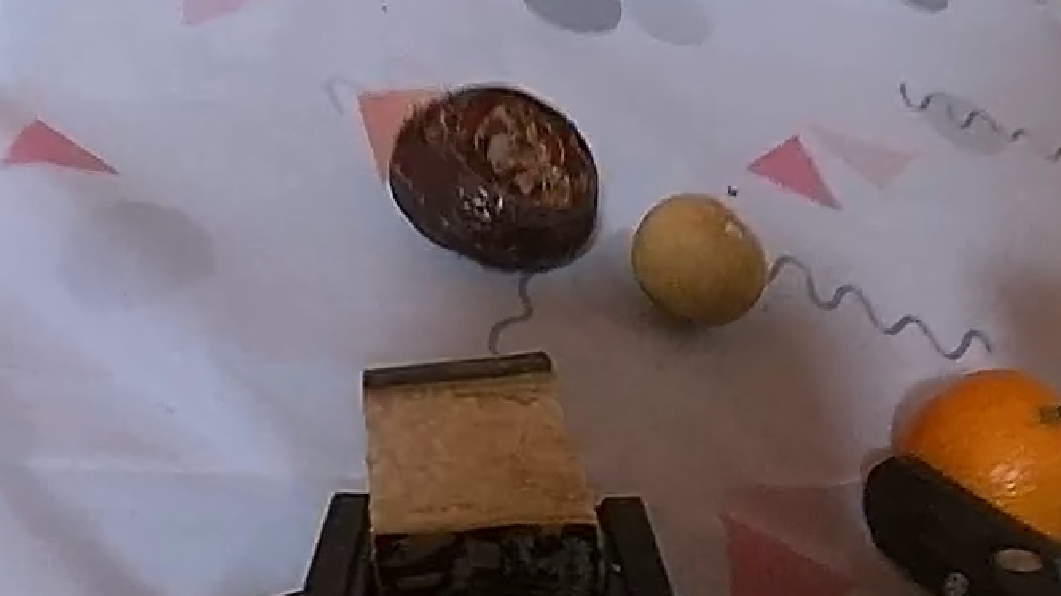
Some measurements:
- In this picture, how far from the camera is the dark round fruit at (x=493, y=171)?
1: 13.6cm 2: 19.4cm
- 2
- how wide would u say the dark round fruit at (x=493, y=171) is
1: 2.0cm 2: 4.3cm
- 2
